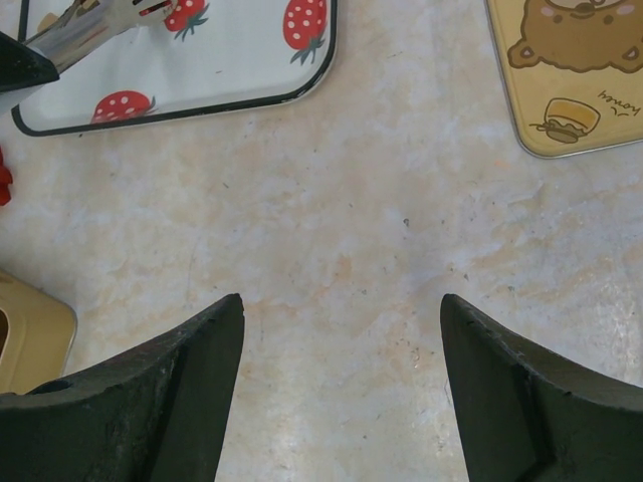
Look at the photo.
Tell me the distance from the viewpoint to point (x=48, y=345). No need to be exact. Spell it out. forty centimetres
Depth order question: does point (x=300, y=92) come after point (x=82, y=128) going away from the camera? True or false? false
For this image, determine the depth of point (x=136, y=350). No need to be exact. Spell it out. nine centimetres
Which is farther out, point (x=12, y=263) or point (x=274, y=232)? point (x=12, y=263)
